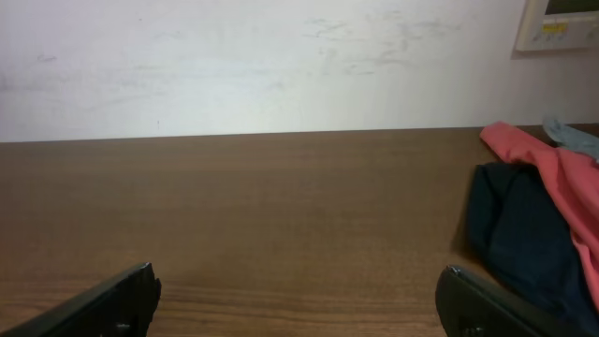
Operator: So how far away from us is the spot at pixel <79, 280> in this picture (inches)? Answer in JSON.
Robot: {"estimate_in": 13}
Operator: So how far away from us is the spot at pixel <534, 62> in this picture (inches)? Answer in JSON.
Robot: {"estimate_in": 21}
Operator: So how far away from us is the spot at pixel <222, 68> in this picture (inches)? Answer in JSON.
Robot: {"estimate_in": 23}
Operator: So how far away from us is the spot at pixel <399, 322> in this picture (inches)? Answer in JSON.
Robot: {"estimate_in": 10}
Operator: So how far away from us is the spot at pixel <98, 299> in this picture (inches)? Answer in JSON.
Robot: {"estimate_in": 3}
Operator: So how far away from us is the spot at pixel <416, 226> in this picture (inches)? Answer in JSON.
Robot: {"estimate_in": 14}
